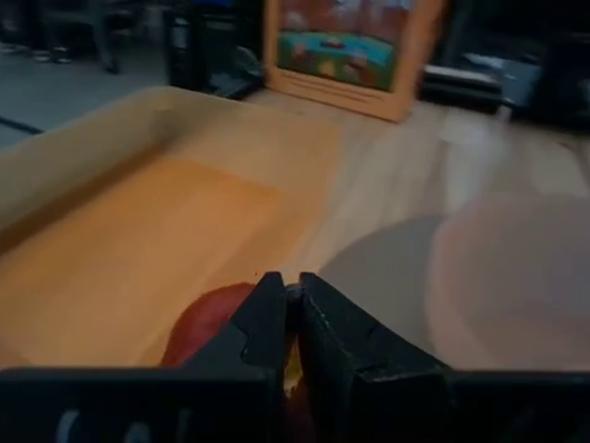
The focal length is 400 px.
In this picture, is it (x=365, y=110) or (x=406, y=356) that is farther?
(x=365, y=110)

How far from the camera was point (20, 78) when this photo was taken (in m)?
2.888

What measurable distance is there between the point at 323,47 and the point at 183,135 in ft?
0.734

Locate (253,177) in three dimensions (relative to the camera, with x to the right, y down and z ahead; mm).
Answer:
(-37, -39, 353)

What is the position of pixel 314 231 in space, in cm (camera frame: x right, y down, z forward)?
(1.4, 0.8, 30.5)

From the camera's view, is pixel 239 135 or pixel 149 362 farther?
pixel 239 135

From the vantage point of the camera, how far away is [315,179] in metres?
0.329

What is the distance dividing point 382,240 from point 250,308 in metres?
0.233

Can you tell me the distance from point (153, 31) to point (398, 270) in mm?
4227

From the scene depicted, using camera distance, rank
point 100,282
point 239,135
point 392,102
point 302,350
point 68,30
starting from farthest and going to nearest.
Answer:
point 68,30
point 392,102
point 239,135
point 100,282
point 302,350

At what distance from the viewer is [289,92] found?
1.768ft

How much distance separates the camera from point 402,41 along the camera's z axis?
0.436 metres

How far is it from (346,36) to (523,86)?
0.246 metres

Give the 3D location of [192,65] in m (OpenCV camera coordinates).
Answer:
(-0.766, -1.157, 2.907)

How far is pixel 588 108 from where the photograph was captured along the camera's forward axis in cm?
49.7

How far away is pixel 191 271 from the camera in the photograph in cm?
25.8

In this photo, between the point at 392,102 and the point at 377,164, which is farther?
the point at 392,102

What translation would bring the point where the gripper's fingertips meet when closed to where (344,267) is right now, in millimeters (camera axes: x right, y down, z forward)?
(33, 11, 165)

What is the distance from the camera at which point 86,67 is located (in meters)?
3.209

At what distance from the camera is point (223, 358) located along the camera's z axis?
61 millimetres

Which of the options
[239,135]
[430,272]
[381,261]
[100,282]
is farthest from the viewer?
[239,135]

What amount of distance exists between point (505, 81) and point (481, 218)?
1.397 feet

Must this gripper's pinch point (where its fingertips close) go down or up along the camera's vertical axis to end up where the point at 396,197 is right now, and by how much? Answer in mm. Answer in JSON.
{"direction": "up", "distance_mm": 41}

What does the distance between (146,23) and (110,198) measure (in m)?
4.109

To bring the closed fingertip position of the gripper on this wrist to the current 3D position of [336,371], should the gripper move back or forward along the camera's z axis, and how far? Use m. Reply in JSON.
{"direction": "back", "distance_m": 0.039}

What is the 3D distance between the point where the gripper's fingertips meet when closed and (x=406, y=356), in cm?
4.9

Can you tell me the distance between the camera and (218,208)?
0.318 m
